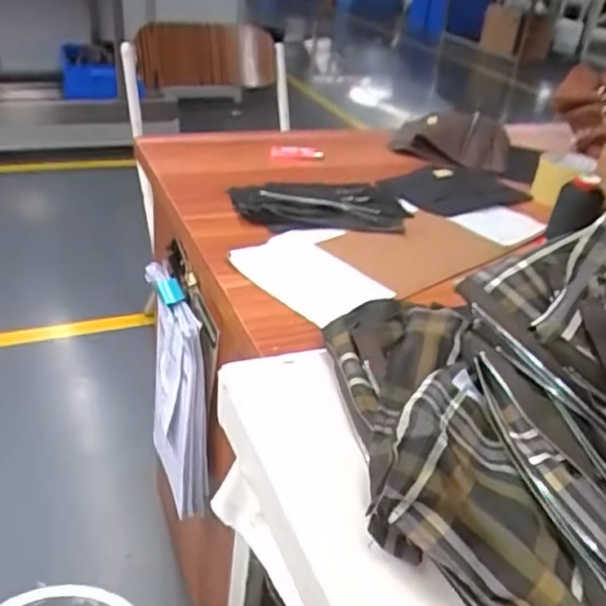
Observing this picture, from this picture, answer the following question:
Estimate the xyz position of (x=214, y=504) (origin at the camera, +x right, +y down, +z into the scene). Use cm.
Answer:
(-7.8, 17.8, 57.3)

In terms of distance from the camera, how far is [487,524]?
362mm

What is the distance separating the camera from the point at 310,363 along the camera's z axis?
0.56 metres

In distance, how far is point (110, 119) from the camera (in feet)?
8.14

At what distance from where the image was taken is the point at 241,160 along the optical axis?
95.1 cm

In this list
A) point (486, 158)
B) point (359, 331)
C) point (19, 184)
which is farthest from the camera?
point (19, 184)

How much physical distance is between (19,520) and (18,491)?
0.08 metres

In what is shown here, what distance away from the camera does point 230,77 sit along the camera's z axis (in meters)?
1.67

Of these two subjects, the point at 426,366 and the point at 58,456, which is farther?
the point at 58,456

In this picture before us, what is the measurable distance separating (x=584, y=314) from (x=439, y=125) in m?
0.70

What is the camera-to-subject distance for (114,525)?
1759mm

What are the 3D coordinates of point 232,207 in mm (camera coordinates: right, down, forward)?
(-87, -118, 795)

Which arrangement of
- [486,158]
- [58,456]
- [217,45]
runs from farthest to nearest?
[58,456]
[217,45]
[486,158]

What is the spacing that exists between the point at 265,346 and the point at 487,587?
0.28 meters

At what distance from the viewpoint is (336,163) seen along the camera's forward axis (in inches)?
39.00

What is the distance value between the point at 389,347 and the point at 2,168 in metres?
2.32

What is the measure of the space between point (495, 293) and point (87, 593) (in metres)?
0.68

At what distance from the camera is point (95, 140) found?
102.15 inches

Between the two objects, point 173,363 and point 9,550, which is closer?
point 173,363

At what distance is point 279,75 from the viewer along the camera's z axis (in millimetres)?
1480

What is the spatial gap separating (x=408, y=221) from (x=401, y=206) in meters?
0.04

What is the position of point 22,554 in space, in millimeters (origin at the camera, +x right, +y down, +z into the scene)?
(-765, 687, 1767)

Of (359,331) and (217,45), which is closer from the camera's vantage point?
(359,331)
